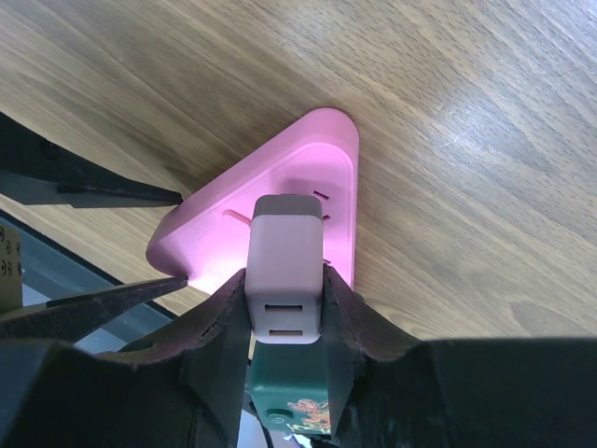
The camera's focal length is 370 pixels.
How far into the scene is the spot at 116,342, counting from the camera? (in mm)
472mm.
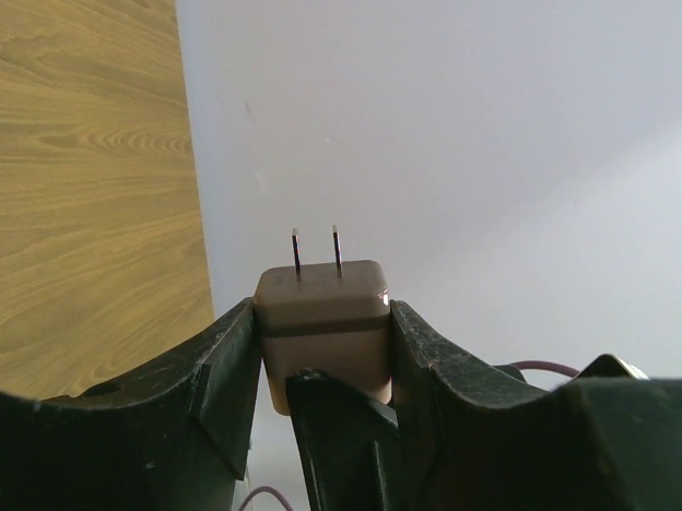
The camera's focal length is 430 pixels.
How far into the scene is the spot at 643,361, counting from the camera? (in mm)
650mm.
